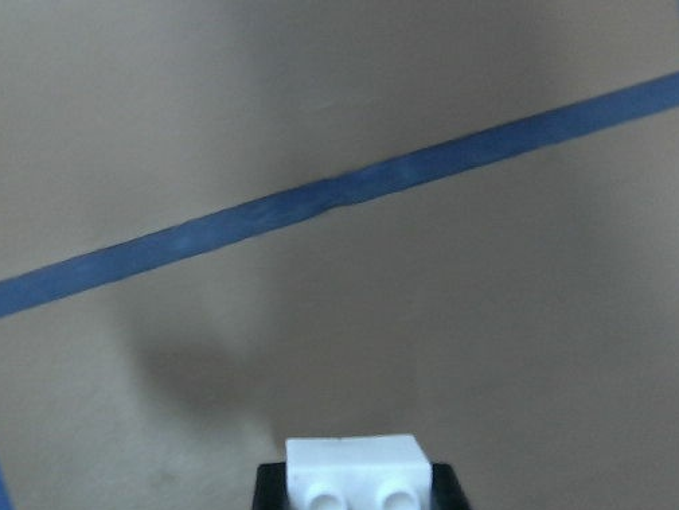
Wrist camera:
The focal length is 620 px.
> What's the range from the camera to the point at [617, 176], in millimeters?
201 millimeters.
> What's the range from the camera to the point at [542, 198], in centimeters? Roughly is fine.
20 centimeters.
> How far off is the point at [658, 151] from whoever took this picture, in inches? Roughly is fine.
8 inches.
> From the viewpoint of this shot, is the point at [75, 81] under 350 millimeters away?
Yep.
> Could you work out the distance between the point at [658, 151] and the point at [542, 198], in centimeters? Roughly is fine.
4 centimeters.
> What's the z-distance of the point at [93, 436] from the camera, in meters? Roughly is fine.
0.18 meters.
